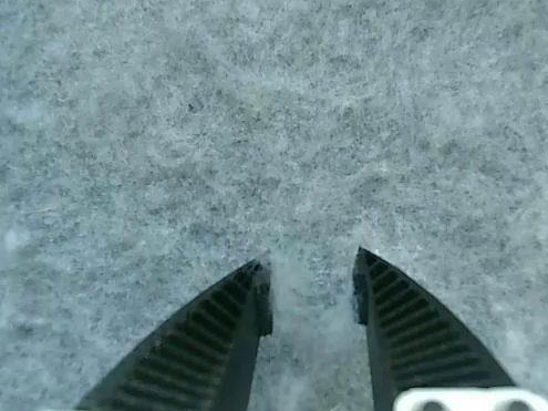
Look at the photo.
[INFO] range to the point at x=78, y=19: 14.1 centimeters
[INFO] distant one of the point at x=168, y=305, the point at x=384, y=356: the point at x=168, y=305
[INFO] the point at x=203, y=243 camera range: 13.2 centimeters
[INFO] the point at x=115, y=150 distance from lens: 13.7 centimeters
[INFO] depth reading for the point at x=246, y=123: 13.4 centimeters
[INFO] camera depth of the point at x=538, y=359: 12.1 centimeters
